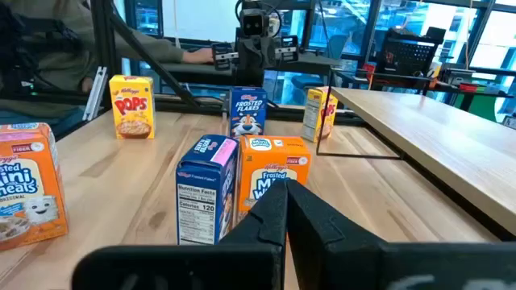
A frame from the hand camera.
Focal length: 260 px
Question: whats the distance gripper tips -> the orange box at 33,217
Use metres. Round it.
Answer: 0.31 metres.

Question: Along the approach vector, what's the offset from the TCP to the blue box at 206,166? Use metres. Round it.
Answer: 0.11 metres.

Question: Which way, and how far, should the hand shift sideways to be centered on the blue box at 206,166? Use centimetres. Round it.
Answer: Left by 6 centimetres.

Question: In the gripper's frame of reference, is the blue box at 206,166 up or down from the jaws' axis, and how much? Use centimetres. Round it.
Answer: Down by 4 centimetres.

